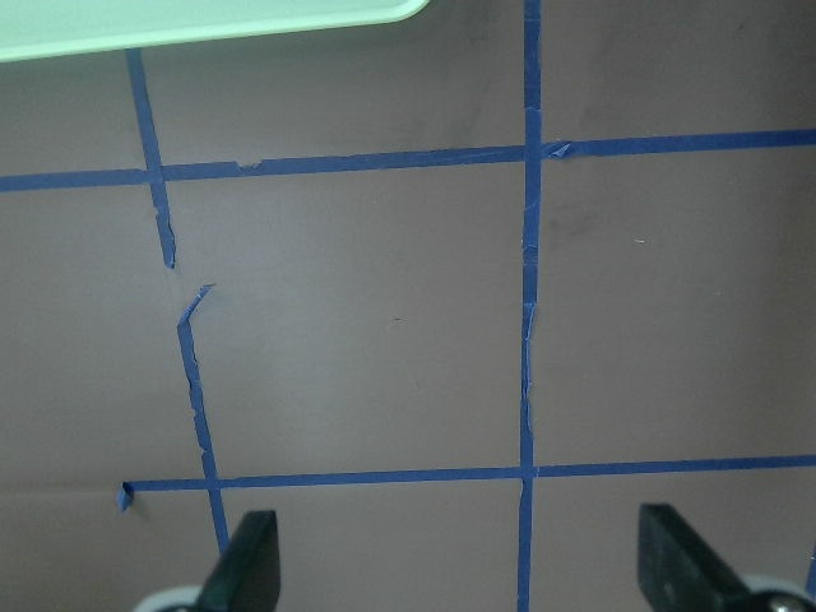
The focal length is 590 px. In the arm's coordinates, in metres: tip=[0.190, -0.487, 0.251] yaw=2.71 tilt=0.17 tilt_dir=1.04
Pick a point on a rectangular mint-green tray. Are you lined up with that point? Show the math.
Rectangular mint-green tray: pixel (38, 28)
Spot straight below the gripper: (436, 293)
Offset right in the picture ~ -0.237 m
Offset up in the picture ~ 0.171 m
Picture right, in the arm's axes = (cos(yaw), sin(yaw)) = (cos(2.71), sin(2.71)) = (-0.908, 0.418)
Picture up, in the arm's axes = (-sin(yaw), cos(yaw)) = (-0.418, -0.908)
Move = offset right * picture right + offset up * picture up = -0.237 * (-0.908, 0.418) + 0.171 * (-0.418, -0.908) = (0.144, -0.254) m
New position = tip + move = (0.190, -0.487) + (0.144, -0.254) = (0.334, -0.741) m
Distance to move = sqrt(0.144**2 + (-0.254)**2) = 0.292 m
Lined up (within 0.02 m)? 0.292 >= 0.02, so no
